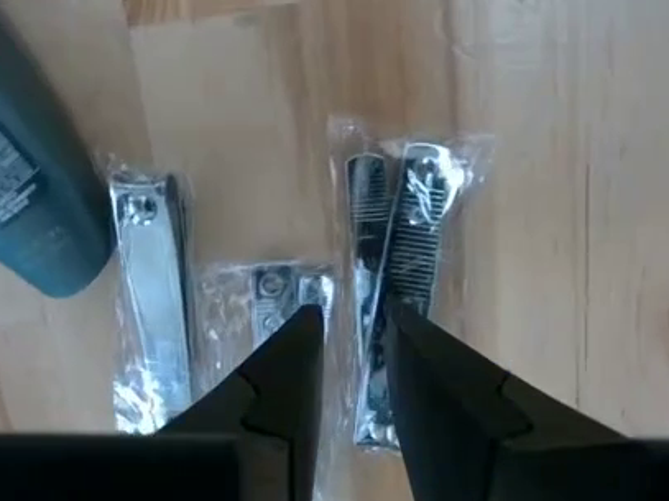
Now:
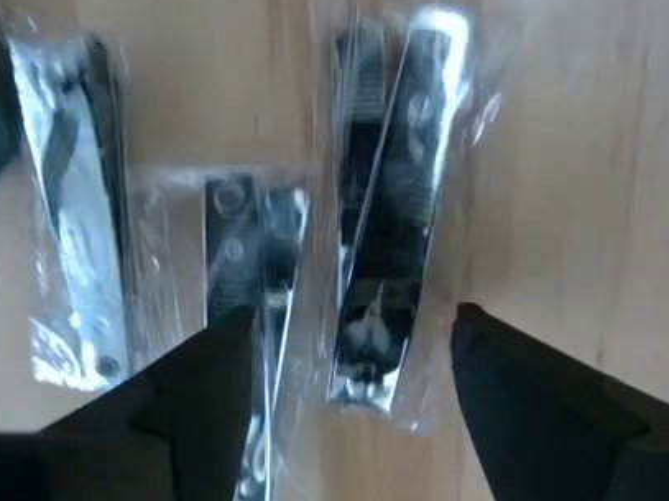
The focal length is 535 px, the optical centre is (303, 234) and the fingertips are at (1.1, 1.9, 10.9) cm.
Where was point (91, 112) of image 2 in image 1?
[165, 227]
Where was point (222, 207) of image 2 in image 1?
[266, 291]
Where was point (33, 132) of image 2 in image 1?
[123, 243]
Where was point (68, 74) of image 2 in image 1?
[149, 201]
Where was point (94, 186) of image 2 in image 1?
[168, 279]
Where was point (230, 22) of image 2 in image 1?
[268, 153]
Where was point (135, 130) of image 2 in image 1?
[198, 237]
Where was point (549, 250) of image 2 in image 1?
[526, 317]
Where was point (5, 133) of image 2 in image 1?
[102, 245]
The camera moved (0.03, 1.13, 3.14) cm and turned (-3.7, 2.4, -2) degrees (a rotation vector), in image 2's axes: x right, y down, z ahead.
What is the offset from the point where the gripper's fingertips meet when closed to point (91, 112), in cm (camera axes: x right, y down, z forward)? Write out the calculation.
In image 1: (165, 227)
Lens distortion: small
Corrected for the turn = (165, 227) rotated by (3.7, -2.4, 2) degrees = (141, 187)
Parallax in y = 187 - 112 = 75 px
Pixels from centre = 187 - 234 = -47 px
Depth = (focal length * move down - pixels from centre * move ahead) / parallax = (535 * 1.13 - (-47) * 3.14) / 75 = (604.55 - (-147.58)) / 75 = 752.13 / 75 = 10.0 cm
Right of the camera = (x - centre x) * depth / focal length = (91 - 303) * 10.0 / 535 = -4.0 cm
Down from the camera = (y - centre y) * depth / focal length = (112 - 234) * 10.0 / 535 = -2.3 cm
From the fingertips = (right, down, depth) - fingertips = (-4.0, -2.3, 10.0) - (1.1, 1.9, 10.9) = (-5.1, -4.2, -0.9) cm
Would closing now pinch that exact spot? no
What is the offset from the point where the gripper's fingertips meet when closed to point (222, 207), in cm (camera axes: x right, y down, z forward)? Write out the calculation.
In image 1: (266, 291)
Lens distortion: small
Corrected for the turn = (266, 291) rotated by (3.7, -2.4, 2) degrees = (242, 255)
Parallax in y = 255 - 207 = 48 px
Pixels from centre = 255 - 234 = 21 px
Depth = (focal length * move down - pixels from centre * move ahead) / parallax = (535 * 1.13 - 21 * 3.14) / 48 = (604.55 - 65.94) / 48 = 538.61 / 48 = 11.2 cm
Right of the camera = (x - centre x) * depth / focal length = (222 - 303) * 11.2 / 535 = -1.7 cm
Down from the camera = (y - centre y) * depth / focal length = (207 - 234) * 11.2 / 535 = -0.6 cm
From the fingertips = (right, down, depth) - fingertips = (-1.7, -0.6, 11.2) - (1.1, 1.9, 10.9) = (-2.8, -2.5, 0.3) cm
Would closing now pinch that exact spot? no
